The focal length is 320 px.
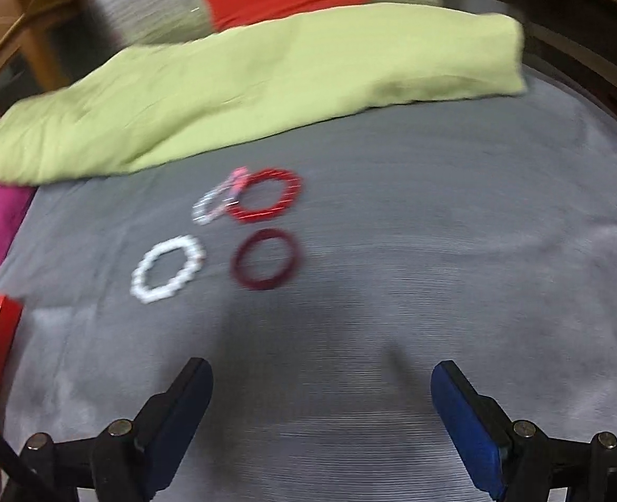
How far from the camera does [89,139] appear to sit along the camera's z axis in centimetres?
34.9

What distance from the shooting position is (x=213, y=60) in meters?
0.354

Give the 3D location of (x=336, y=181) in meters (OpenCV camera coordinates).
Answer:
(0.023, -0.059, 0.270)

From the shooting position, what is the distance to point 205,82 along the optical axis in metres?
0.347

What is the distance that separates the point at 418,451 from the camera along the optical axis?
129mm

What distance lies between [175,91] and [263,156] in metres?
0.159

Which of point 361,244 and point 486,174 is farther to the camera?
point 486,174

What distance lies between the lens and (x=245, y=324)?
201mm

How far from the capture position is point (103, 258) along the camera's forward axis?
29.2 cm

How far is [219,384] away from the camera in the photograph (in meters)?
0.177

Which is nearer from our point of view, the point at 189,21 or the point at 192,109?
the point at 192,109

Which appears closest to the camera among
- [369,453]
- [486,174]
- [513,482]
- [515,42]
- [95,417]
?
[513,482]

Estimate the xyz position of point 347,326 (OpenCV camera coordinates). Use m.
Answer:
(0.023, 0.044, 0.184)

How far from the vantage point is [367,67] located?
1.018 feet

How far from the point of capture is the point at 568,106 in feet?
0.910

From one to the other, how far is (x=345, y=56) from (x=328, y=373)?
33.2cm

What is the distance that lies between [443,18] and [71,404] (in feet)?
1.784

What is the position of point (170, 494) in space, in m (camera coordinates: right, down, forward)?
(-0.082, 0.138, 0.135)

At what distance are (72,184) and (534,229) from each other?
24.46 inches

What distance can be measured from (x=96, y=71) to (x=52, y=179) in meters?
0.332

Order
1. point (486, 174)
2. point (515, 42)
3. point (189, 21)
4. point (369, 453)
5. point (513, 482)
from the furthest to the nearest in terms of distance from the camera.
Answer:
point (189, 21)
point (515, 42)
point (486, 174)
point (369, 453)
point (513, 482)

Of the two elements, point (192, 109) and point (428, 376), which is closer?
point (428, 376)

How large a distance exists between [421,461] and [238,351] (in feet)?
0.406
